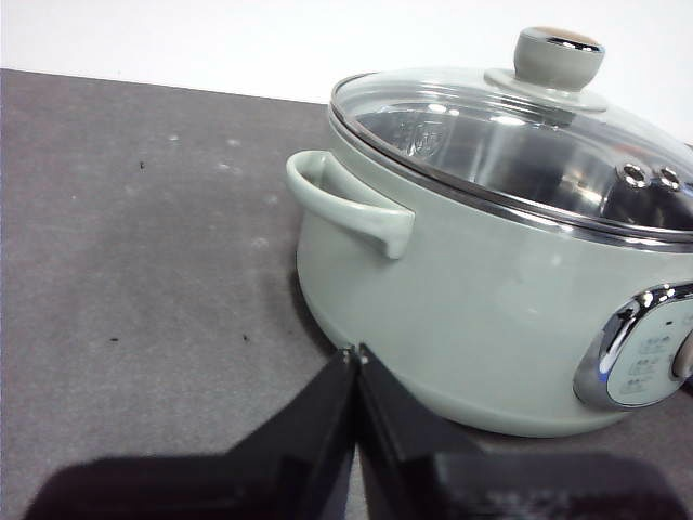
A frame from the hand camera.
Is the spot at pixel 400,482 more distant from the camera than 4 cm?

Yes

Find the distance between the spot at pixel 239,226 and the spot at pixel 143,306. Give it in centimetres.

The distance is about 12.2 cm.

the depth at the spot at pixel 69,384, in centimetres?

About 26.4 cm.

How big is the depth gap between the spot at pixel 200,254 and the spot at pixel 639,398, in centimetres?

Just about 13.4 cm.

